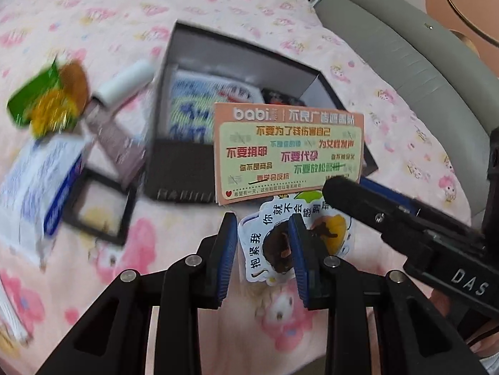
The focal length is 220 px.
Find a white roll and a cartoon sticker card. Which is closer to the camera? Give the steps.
White roll: pixel (129, 81), depth ≈ 25.1 cm
Cartoon sticker card: pixel (267, 149), depth ≈ 12.3 cm
Depths: 12.3 < 25.1
Closer: cartoon sticker card
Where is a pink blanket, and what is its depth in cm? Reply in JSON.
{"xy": [107, 15], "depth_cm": 34.0}
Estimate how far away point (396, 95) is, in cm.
68.8
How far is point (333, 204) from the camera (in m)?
0.125
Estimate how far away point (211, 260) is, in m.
0.084
